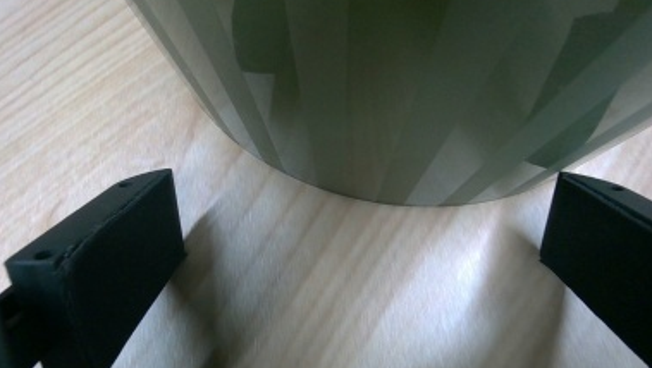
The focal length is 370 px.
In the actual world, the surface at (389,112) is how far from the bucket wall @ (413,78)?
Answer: 0.009m.
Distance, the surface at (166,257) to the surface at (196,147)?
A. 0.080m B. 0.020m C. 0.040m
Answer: C
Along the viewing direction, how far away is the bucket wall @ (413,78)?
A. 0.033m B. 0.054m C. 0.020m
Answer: B
